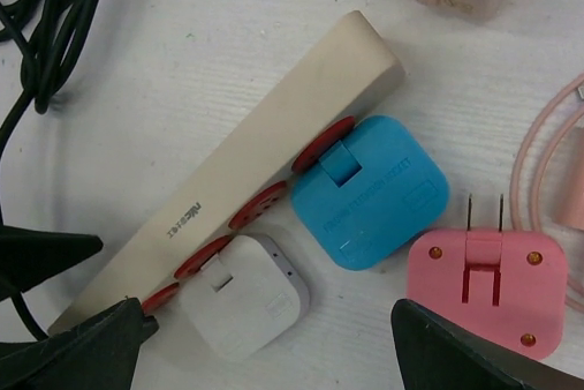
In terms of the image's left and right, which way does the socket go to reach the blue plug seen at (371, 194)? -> right
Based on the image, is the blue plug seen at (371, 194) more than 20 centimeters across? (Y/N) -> N
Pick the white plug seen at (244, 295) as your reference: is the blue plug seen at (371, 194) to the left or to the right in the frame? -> right
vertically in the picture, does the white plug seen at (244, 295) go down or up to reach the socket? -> up
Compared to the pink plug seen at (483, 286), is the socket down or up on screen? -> up
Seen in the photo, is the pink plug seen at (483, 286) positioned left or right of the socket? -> right
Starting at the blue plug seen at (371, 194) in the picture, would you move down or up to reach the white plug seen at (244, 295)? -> down
